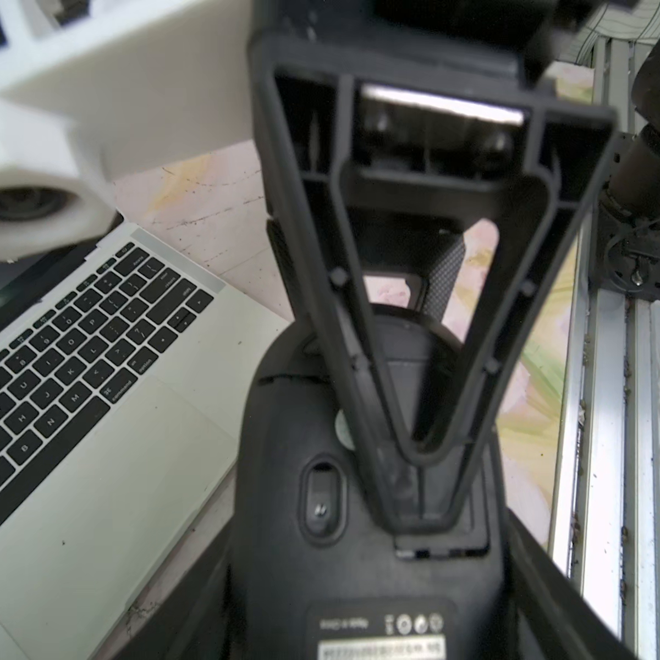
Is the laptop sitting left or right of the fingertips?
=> Left
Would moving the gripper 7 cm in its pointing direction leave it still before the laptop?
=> Yes
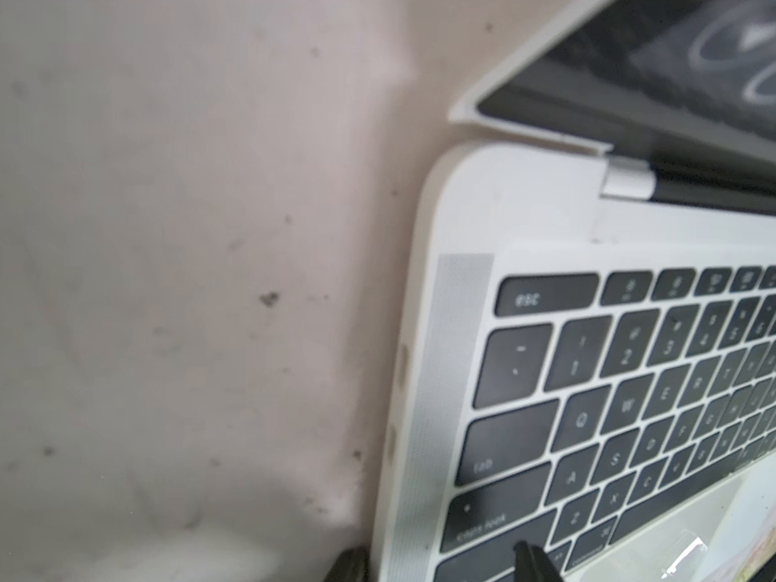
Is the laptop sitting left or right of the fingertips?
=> Right
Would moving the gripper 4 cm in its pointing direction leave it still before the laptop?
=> No
